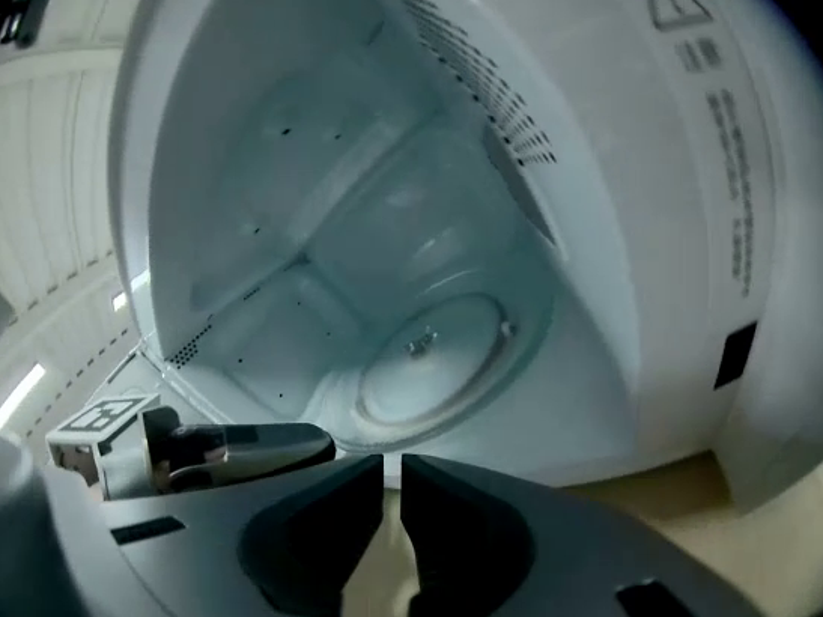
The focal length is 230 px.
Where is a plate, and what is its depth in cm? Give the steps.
Location: (432, 358)
Edges: (371, 422), (494, 300)
Size in pixels = √((494 - 371)² + (422 - 300)²) = 173 px
Actual size ≈ 16.3 cm
Distance from the camera = focal length · actual size / size in pixels = 230 · 16.3 / 173 = 21.7 cm
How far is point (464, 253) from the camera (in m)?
0.242
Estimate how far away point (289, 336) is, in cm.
29.5
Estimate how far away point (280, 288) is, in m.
0.301
